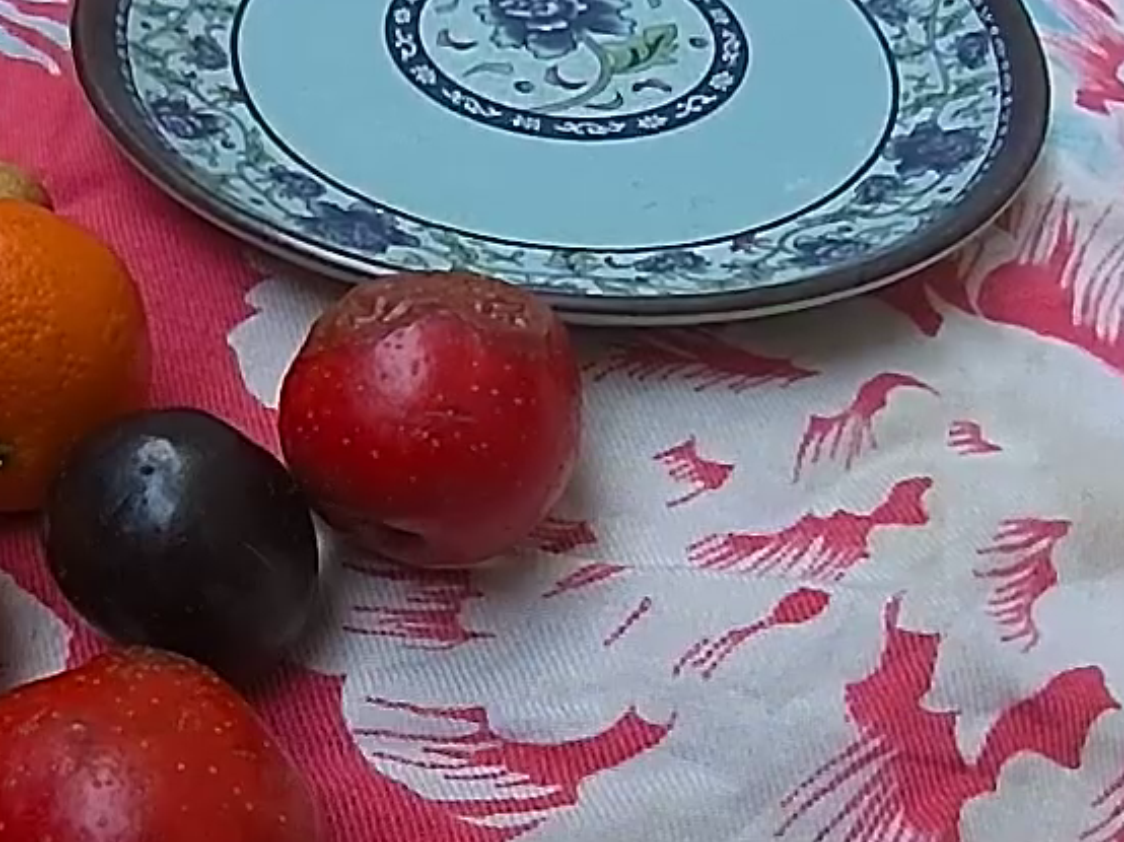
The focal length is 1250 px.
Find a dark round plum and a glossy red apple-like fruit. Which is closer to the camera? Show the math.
Dark round plum: pixel (183, 546), depth ≈ 11.2 cm
Glossy red apple-like fruit: pixel (138, 840), depth ≈ 8.9 cm
Comparison: 8.9 < 11.2
Closer: glossy red apple-like fruit
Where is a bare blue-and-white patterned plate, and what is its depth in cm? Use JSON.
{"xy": [565, 39], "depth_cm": 18.5}
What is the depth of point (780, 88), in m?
0.179
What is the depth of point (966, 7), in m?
0.183
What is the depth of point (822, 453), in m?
0.143
